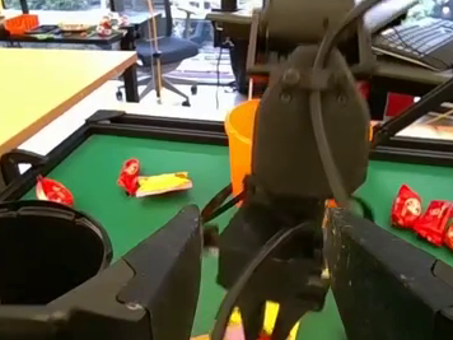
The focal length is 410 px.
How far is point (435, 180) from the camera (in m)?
0.64
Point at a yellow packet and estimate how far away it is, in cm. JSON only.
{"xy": [167, 182], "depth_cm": 59.7}
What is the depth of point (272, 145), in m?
0.22
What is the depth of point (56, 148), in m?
0.71
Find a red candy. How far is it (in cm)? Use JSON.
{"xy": [433, 222], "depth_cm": 50.6}
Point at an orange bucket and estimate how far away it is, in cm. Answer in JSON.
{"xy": [241, 115], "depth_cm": 54.8}
